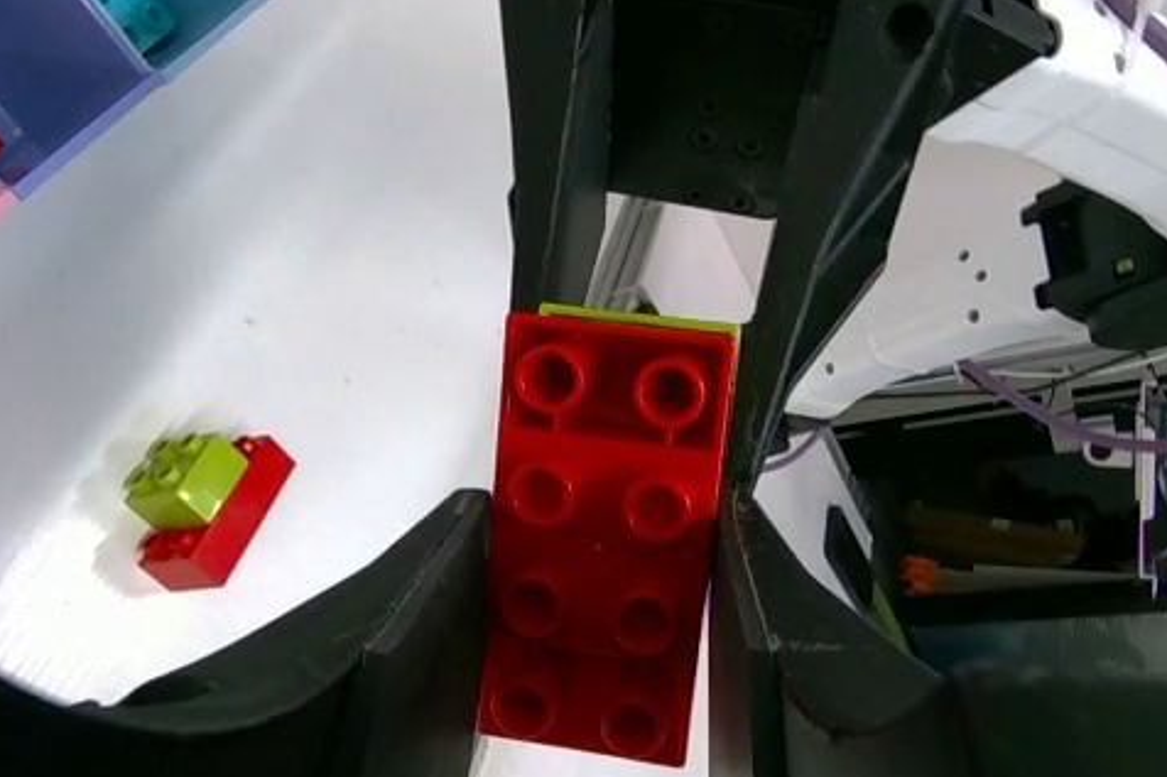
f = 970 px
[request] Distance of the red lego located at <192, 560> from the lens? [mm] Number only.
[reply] 358
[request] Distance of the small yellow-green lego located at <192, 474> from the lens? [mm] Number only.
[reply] 363
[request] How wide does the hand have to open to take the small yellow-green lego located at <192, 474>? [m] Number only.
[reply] 0.044
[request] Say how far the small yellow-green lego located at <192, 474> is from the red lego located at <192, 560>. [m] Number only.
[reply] 0.032
